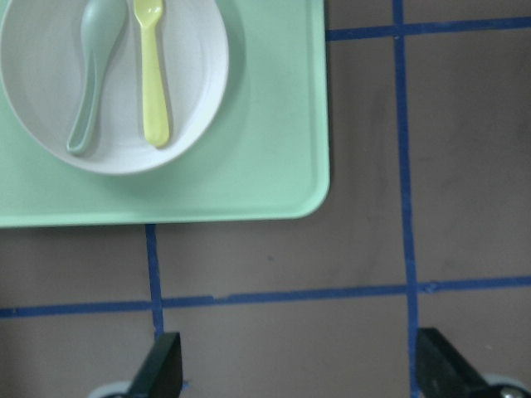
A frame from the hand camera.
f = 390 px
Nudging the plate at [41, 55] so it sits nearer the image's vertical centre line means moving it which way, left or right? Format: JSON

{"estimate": "right"}

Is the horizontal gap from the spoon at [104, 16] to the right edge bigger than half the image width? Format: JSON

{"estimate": "yes"}

